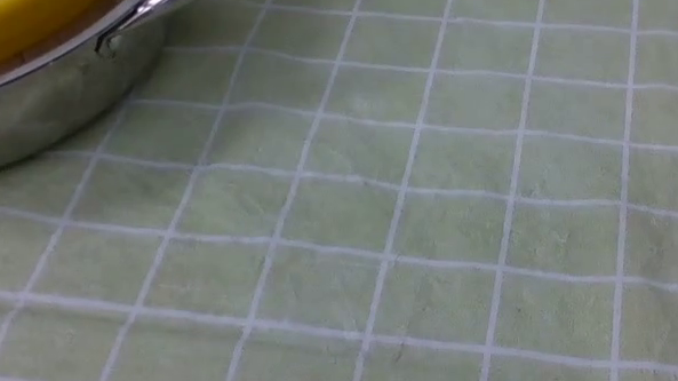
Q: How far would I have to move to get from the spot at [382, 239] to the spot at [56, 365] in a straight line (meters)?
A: 0.141
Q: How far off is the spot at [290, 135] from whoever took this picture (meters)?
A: 0.490
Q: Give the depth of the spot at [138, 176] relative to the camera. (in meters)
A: 0.484
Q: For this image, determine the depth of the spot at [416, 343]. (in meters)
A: 0.406
